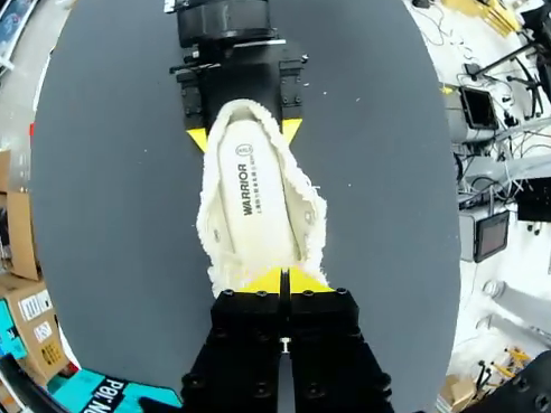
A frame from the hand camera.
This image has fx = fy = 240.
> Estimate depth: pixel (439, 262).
270 millimeters
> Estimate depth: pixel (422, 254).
268 millimeters
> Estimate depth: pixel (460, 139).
774 millimeters
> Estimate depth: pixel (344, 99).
255 millimeters
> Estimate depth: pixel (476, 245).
725 millimeters
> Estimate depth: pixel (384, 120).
258 millimeters
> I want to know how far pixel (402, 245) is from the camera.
266 millimeters
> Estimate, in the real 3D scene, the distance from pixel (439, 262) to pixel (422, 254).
38 millimeters
